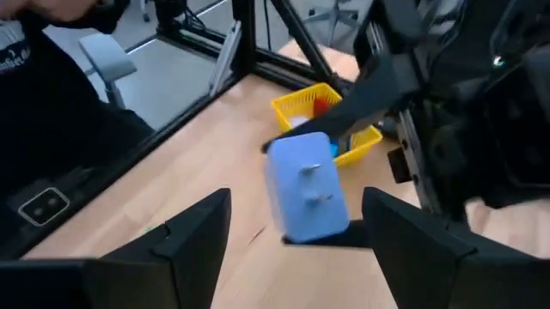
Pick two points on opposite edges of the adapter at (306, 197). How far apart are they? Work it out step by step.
Physical size ≈ 4.4 cm
Opposite edges: (293, 136), (315, 239)
Apparent size = √((315 − 293)² + (239 − 136)²) = 105 px
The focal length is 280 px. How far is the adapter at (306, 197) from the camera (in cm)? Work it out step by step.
Distance = focal length × physical size / apparent size = 280 × 4.4 / 105 = 11.7 cm
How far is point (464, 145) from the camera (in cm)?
13.2
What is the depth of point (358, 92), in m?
0.146
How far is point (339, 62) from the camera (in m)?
0.622
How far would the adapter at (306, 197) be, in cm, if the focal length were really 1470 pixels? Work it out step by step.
Distance = focal length × physical size / apparent size = 1470 × 4.4 / 105 = 61.6 cm
